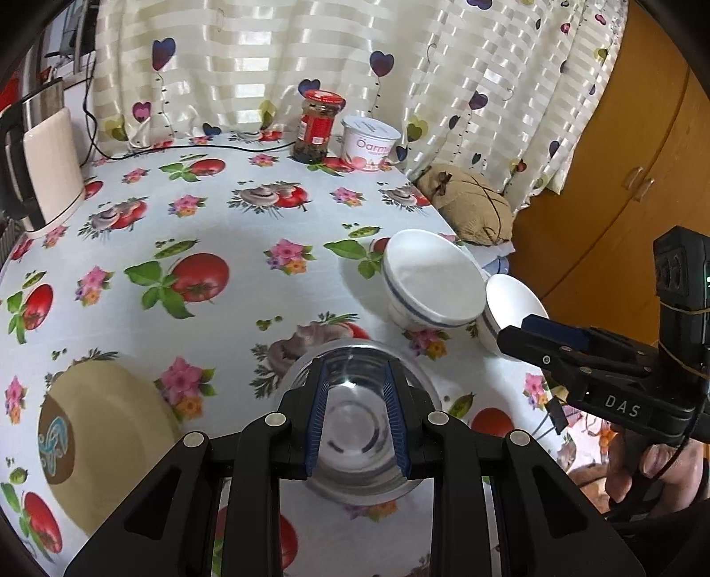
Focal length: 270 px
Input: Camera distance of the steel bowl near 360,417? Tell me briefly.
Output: The steel bowl near 360,417 has a depth from the camera of 21.7 cm.
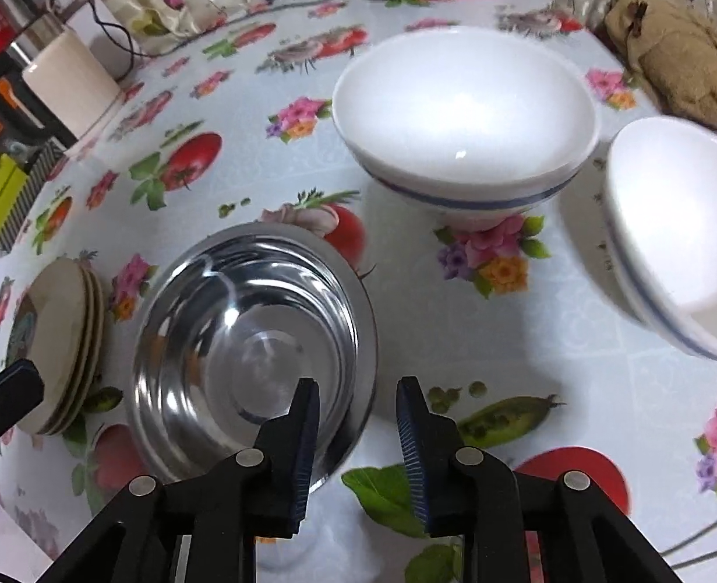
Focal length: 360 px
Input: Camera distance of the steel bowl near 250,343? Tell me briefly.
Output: The steel bowl near 250,343 has a depth from the camera of 18.1 cm.
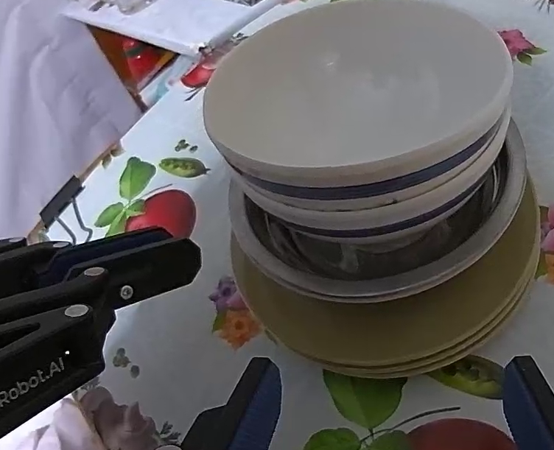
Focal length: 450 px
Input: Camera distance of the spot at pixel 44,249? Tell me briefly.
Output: The spot at pixel 44,249 has a depth from the camera of 16.1 cm.
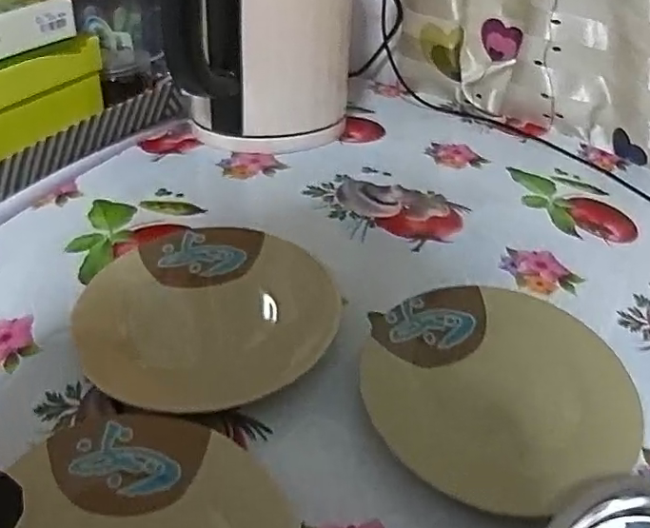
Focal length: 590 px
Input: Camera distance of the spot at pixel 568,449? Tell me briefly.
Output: The spot at pixel 568,449 has a depth from the camera of 25.3 cm.
